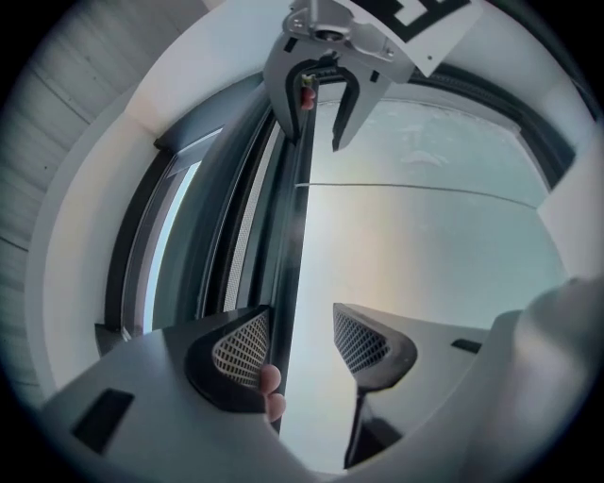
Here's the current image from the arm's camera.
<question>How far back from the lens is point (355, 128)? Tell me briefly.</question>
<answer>In camera coordinates, point (355, 128) has a depth of 12.9 cm.</answer>
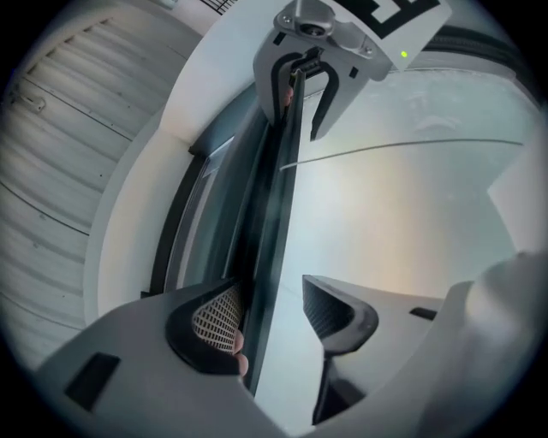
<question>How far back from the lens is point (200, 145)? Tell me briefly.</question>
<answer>In camera coordinates, point (200, 145) has a depth of 64.5 cm.</answer>
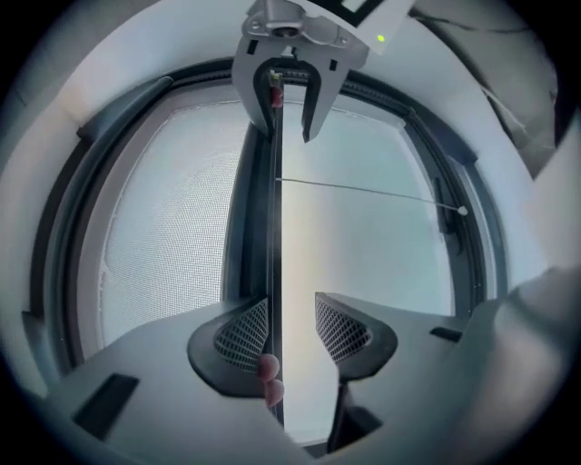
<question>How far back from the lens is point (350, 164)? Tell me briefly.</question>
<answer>In camera coordinates, point (350, 164) has a depth of 25.1 cm.</answer>
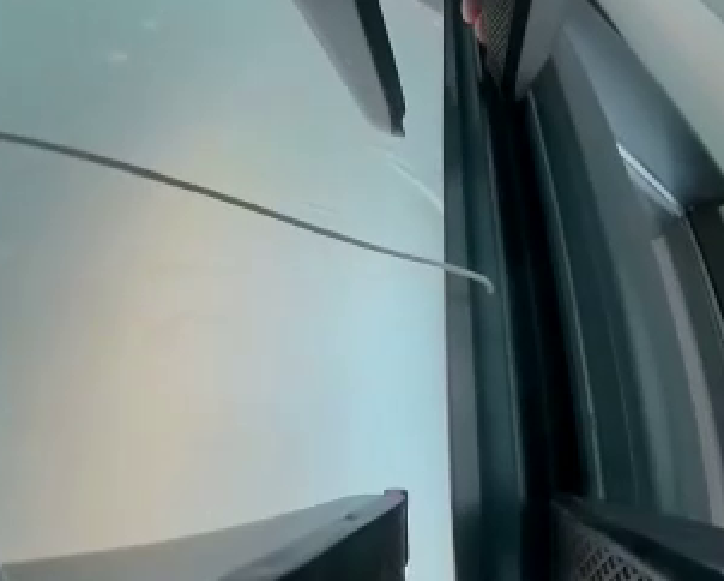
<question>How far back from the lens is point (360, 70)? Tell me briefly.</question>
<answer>In camera coordinates, point (360, 70) has a depth of 14.5 cm.</answer>
